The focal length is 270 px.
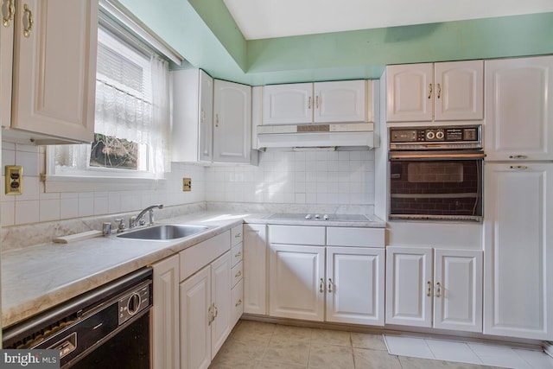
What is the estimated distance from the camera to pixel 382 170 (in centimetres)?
217

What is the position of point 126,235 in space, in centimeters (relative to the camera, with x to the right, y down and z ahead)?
(-88, 30, 156)

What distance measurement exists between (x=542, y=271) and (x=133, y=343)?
8.46ft

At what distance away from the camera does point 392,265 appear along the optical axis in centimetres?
203

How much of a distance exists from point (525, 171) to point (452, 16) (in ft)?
4.00

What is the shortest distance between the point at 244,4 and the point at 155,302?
1.84 meters

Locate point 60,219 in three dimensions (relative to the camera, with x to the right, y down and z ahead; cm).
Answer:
(-108, 18, 133)

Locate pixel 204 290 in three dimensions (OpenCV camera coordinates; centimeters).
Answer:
(-42, 62, 155)

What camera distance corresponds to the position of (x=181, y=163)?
2.38 meters

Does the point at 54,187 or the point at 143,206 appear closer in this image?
the point at 54,187

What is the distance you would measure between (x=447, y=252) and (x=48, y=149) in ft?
8.36

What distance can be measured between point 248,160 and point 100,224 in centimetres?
129

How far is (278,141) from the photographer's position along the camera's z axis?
2.37m

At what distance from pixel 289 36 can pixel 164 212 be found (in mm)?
1735

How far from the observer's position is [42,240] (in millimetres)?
1231

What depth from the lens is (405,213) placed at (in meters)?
2.02

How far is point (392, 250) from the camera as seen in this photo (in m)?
2.03

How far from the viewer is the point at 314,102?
232cm

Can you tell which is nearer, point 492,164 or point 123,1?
point 123,1

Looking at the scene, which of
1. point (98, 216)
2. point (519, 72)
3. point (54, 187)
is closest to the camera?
point (54, 187)

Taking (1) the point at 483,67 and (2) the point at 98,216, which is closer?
(2) the point at 98,216

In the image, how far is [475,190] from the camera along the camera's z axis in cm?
193

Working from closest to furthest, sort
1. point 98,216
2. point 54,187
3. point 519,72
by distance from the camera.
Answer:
point 54,187
point 98,216
point 519,72
